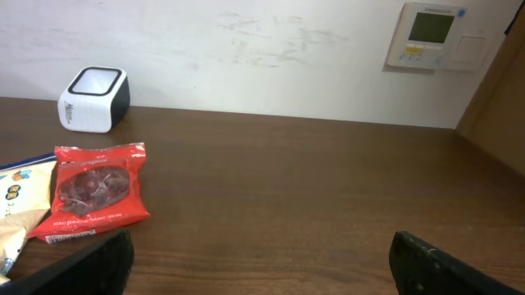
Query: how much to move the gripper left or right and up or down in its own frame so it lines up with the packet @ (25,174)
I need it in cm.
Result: left: 27.6, then down: 8.7
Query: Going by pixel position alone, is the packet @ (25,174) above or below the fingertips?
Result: above
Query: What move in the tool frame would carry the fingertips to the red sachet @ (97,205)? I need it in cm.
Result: left: 18.1, then down: 10.9, then forward: 16.6
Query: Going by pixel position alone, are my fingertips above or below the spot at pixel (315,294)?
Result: above
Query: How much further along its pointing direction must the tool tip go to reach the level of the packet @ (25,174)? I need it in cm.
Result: 19.2
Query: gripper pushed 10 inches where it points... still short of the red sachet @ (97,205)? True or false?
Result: false
